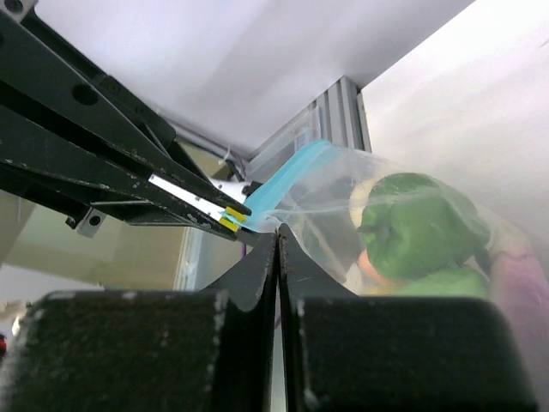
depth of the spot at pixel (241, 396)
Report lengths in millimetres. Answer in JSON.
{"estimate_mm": 54}
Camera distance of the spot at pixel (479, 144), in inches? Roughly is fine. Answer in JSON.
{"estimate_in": 13}
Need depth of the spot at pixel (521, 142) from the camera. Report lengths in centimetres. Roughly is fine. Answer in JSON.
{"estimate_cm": 30}
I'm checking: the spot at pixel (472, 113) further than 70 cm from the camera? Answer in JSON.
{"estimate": false}
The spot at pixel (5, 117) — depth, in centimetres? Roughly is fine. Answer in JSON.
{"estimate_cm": 12}
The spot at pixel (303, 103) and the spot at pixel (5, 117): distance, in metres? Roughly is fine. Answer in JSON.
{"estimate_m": 0.55}
